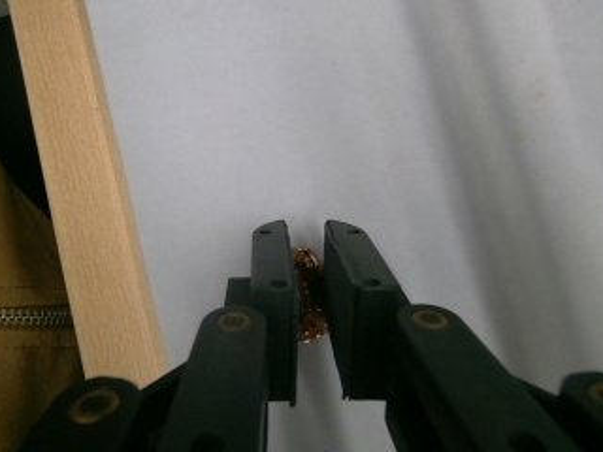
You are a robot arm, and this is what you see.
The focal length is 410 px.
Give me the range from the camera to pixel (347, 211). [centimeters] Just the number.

11.3

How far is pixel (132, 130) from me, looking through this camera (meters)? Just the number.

0.114

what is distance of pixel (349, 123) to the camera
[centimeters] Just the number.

11.5

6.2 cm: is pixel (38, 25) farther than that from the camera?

Yes.

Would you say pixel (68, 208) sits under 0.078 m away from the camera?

No.

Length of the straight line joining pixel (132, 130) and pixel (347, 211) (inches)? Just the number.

2.6

